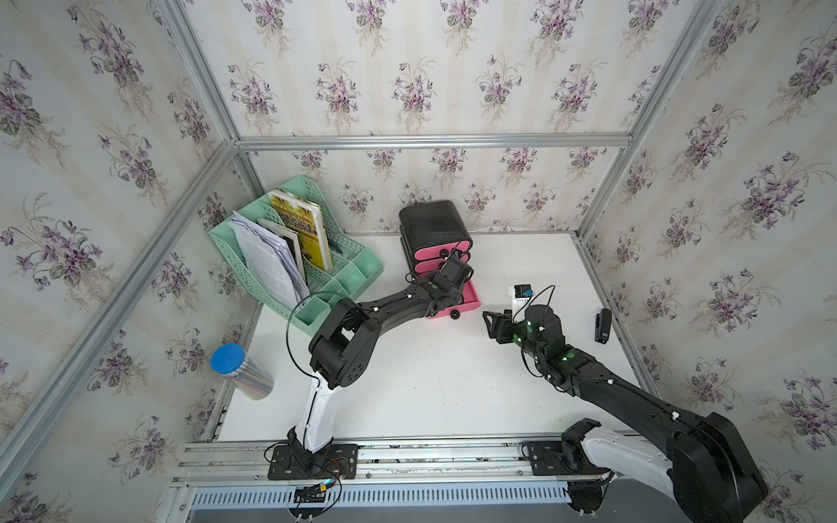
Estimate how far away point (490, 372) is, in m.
0.889
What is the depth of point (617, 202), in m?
1.074
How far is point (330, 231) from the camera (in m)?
1.151
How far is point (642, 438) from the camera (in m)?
0.490
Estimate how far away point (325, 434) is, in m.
0.638
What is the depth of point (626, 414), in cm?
50.2
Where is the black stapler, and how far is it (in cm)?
(602, 325), 94.7 cm
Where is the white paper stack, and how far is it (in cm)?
(287, 284), 88.2 cm
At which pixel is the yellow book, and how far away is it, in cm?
(301, 215), 94.1 cm
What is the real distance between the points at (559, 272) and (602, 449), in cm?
62.5
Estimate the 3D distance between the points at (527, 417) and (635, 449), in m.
0.302
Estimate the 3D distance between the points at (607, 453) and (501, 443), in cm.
26.4
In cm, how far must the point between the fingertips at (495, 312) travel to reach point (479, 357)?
15.7
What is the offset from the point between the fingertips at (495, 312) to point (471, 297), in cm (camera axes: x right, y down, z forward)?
-3.4, -2.3, 17.2
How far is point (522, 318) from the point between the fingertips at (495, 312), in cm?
18.5
